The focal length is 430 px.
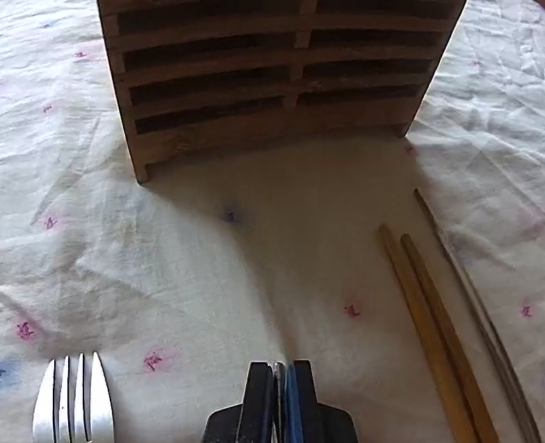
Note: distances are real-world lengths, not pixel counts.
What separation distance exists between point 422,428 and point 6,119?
9.71 inches

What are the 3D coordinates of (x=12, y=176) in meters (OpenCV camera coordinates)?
(-0.123, -0.024, 0.176)

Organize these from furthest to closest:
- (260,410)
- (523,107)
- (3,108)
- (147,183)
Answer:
(523,107) > (3,108) > (147,183) > (260,410)

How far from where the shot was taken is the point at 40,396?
0.120 m

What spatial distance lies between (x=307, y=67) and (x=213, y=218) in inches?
2.85

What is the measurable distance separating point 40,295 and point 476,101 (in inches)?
10.49

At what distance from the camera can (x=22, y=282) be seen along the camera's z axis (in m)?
0.148

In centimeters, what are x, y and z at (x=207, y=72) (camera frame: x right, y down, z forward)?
(-2.4, -5.6, 15.2)

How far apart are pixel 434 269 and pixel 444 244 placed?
1.4 centimetres

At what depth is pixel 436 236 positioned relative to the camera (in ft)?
0.597

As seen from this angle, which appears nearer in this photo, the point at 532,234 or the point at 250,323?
the point at 250,323

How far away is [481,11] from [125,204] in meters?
0.376

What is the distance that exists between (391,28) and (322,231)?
0.090m

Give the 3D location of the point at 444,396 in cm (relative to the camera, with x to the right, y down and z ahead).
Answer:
(6.4, 6.3, 13.9)

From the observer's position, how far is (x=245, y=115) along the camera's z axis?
17.7 centimetres

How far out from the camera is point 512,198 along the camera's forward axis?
0.668ft

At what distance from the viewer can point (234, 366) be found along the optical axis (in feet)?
0.458

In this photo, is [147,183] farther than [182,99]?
Yes

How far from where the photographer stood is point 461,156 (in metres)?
0.216

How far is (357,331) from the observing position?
15.2 cm

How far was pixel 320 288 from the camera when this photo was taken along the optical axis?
16.1 centimetres

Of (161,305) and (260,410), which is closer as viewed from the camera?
(260,410)

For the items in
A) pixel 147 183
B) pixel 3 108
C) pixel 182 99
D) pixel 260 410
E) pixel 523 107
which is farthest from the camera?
pixel 523 107
